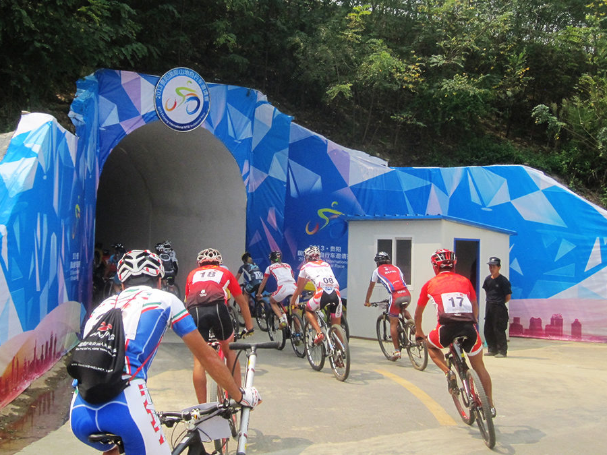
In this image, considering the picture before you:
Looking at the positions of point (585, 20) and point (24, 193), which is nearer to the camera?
point (24, 193)

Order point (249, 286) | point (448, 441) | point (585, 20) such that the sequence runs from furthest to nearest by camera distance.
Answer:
point (585, 20)
point (249, 286)
point (448, 441)

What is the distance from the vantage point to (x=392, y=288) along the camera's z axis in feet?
31.4

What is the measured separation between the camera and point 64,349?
9.48 metres

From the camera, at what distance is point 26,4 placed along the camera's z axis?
437 inches

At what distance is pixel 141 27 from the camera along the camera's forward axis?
13701 mm

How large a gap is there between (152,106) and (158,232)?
5169 millimetres

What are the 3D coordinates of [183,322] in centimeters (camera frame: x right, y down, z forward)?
(-59, 47, 318)

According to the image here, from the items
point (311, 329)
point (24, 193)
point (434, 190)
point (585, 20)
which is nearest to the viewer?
point (24, 193)

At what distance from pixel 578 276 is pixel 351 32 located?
368 inches

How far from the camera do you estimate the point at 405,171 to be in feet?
50.1

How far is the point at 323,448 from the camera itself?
560 centimetres

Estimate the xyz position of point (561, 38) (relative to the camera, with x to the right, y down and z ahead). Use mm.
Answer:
(8946, -6553, 22886)

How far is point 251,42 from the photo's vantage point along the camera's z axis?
19.9m

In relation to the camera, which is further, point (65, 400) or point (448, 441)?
point (65, 400)

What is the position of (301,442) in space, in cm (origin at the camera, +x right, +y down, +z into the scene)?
(-2, 190, 577)

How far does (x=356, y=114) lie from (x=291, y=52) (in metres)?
3.37

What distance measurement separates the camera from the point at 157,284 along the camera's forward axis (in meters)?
3.58

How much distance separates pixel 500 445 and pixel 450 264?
1741mm

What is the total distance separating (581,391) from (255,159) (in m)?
9.28

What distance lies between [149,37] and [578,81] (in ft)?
52.3

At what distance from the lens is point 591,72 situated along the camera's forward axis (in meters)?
24.5

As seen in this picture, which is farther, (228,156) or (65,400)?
(228,156)
